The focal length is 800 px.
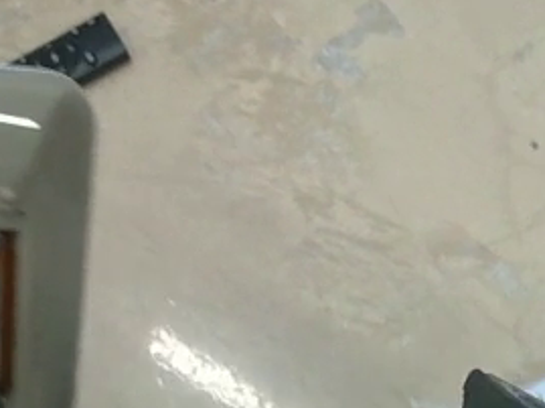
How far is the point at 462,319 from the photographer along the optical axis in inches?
15.01

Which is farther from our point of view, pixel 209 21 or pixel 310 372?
pixel 209 21

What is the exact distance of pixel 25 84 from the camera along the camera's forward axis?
14.7 centimetres

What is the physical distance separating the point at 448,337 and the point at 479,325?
16 mm

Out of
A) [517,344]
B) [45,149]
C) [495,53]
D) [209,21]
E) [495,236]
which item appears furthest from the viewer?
[209,21]

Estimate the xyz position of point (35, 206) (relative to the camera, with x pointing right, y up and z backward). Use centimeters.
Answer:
(-4.4, 0.0, -14.8)

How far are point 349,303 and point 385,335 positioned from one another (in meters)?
0.025

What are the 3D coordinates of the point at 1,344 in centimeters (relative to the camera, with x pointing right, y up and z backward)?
(-5.5, -2.8, -15.7)

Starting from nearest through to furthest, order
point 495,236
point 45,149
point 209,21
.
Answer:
point 45,149
point 495,236
point 209,21

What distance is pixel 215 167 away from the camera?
17.45 inches

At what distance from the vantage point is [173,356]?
1.293 feet

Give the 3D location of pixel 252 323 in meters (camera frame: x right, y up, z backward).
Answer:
(-0.010, -0.060, -0.396)

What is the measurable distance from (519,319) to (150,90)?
0.244m

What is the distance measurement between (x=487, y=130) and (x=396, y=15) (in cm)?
9.3

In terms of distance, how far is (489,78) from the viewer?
44.4 cm

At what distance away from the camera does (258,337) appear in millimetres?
392

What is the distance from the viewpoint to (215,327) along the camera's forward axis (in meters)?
0.398

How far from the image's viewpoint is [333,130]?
1.453 feet

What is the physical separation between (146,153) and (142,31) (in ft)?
0.289

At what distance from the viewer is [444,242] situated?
402 millimetres

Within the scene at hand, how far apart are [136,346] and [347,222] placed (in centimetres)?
12.5

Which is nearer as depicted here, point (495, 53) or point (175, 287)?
point (175, 287)
